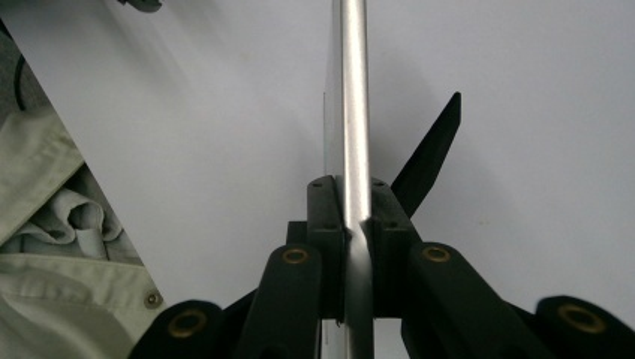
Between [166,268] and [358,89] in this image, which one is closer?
[358,89]

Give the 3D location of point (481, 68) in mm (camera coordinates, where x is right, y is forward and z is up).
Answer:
(142, 279, 96)

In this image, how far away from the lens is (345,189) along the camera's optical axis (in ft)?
0.272

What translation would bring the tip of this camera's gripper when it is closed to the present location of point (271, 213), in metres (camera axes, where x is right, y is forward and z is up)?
(-0.047, 0.160, -0.022)

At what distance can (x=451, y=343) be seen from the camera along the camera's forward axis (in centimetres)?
5.3

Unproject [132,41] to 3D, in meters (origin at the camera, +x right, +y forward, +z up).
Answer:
(-0.163, 0.285, 0.122)

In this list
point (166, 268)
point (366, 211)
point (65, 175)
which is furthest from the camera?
point (65, 175)

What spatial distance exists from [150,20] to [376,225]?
0.303m

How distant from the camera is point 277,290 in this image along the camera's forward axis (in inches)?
2.37

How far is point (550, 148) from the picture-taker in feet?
0.900

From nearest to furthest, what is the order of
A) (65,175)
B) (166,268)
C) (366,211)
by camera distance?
(366,211) < (166,268) < (65,175)

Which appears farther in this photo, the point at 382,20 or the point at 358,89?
the point at 382,20

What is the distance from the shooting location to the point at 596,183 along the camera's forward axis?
27.2 cm

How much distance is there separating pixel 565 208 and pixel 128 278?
1.291 ft

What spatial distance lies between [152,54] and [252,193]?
0.498 feet

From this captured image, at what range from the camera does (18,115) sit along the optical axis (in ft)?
1.040

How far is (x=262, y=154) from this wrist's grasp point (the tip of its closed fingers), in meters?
0.175

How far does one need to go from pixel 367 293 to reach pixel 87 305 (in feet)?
1.028

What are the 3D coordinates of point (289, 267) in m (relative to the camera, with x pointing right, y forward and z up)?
(-0.006, 0.067, -0.018)

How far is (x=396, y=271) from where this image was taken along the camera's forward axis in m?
0.077

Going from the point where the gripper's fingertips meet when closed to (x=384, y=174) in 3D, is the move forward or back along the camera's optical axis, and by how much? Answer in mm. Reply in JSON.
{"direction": "forward", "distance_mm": 161}

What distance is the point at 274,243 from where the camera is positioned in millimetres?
271

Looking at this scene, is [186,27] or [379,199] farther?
[186,27]

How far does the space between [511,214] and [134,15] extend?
0.369 metres

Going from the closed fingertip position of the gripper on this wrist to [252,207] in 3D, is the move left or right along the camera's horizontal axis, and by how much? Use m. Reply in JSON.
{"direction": "left", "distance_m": 0.063}

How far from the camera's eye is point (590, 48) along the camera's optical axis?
0.918 feet

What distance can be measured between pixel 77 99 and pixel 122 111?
0.042 metres
